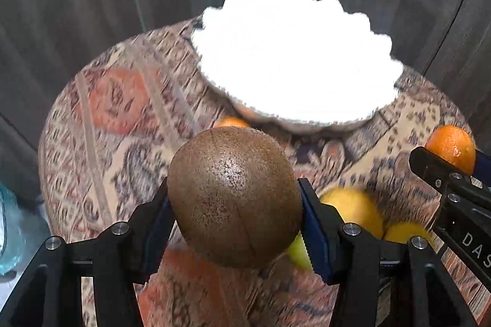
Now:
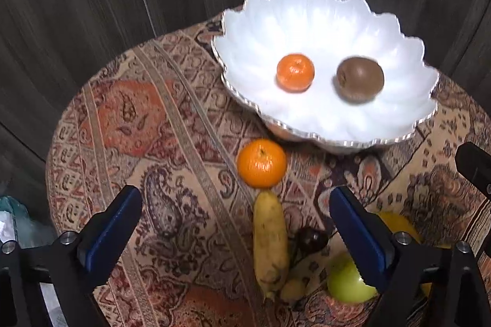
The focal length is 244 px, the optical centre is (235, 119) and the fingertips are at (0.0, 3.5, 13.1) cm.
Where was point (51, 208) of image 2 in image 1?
[42, 182]
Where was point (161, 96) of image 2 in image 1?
[146, 83]
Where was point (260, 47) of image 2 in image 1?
[237, 42]
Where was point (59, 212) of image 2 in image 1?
[49, 185]
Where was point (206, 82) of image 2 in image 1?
[187, 72]
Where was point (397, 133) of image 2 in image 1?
[353, 116]
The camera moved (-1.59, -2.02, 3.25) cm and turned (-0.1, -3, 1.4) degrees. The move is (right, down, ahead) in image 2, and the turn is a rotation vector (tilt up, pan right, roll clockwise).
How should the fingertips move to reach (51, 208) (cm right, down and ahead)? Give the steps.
In image 1: (42, 182)
Lens distortion: too large to triangulate
Estimated depth ≈ 22.1 cm
Right of the camera ≈ -22.5 cm
Down from the camera ≈ 10.9 cm
From the fingertips = (right, down, depth) − fingertips = (-22.5, 10.9, 22.1) − (0.0, 3.5, 13.1) = (-22.5, 7.4, 9.0) cm
Between the fingers? no
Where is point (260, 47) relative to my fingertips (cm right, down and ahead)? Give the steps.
In image 1: (237, 42)
Lens distortion: too large to triangulate
Estimated depth ≈ 32.0 cm
Right of the camera ≈ 3.5 cm
Down from the camera ≈ -9.9 cm
From the fingertips = (right, down, depth) − fingertips = (3.5, -9.9, 32.0) − (0.0, 3.5, 13.1) = (3.5, -13.4, 18.9) cm
Between the fingers? no
